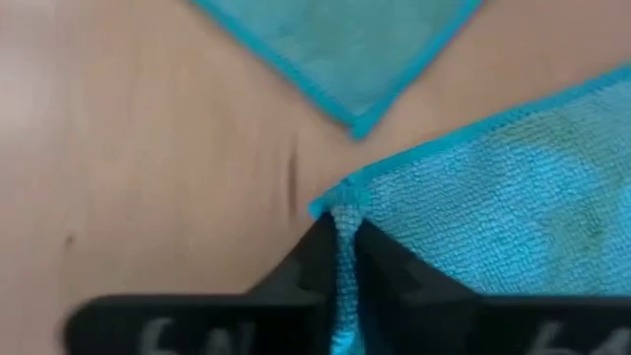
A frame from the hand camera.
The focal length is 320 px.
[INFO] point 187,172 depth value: 119 millimeters.
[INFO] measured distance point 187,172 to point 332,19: 79 millimeters.
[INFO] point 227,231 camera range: 113 millimeters.
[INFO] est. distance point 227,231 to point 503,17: 127 millimeters.
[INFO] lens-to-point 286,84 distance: 121 millimeters.
